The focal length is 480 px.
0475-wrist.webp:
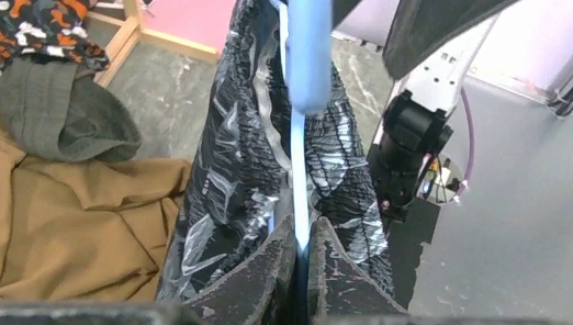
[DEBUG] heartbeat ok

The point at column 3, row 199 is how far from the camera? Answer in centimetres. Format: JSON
{"estimate_cm": 51.5}

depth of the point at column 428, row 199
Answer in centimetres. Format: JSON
{"estimate_cm": 67.2}

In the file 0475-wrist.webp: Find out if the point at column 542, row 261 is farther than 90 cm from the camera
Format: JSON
{"estimate": false}

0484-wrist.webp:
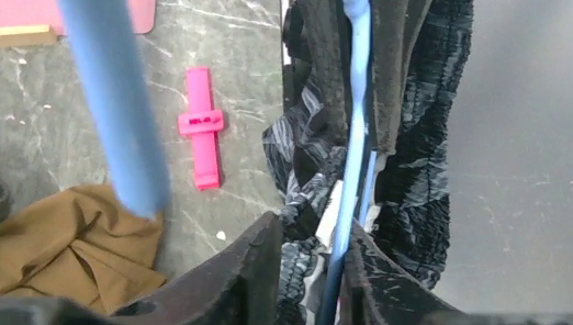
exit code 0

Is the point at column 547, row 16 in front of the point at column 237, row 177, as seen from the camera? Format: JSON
{"estimate": false}

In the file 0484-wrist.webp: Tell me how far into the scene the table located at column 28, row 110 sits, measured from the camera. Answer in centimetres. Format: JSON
{"estimate_cm": 58.3}

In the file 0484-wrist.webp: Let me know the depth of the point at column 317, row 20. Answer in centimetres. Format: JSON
{"estimate_cm": 9.9}

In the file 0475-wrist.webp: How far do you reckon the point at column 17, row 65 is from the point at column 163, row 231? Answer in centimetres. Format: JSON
{"estimate_cm": 25.0}

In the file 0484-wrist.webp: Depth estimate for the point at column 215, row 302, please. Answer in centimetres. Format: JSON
{"estimate_cm": 8.0}

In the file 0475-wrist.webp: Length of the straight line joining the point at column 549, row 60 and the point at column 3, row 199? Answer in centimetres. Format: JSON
{"estimate_cm": 84.6}

